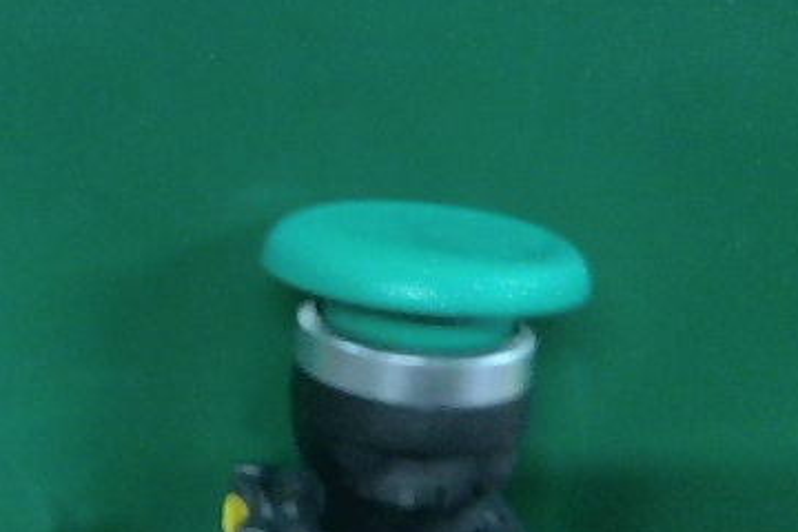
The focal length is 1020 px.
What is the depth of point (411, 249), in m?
0.121
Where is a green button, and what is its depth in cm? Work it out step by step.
Position in the image: (415, 278)
Endpoints: (278, 277), (588, 277)
Apparent span = 588 - 278 = 310 px
Real span ≈ 3.9 cm
Distance from the camera = focal length · real span / apparent span = 1020 · 3.9 / 310 = 12.8 cm
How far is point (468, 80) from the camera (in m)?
0.134
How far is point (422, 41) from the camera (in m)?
0.133
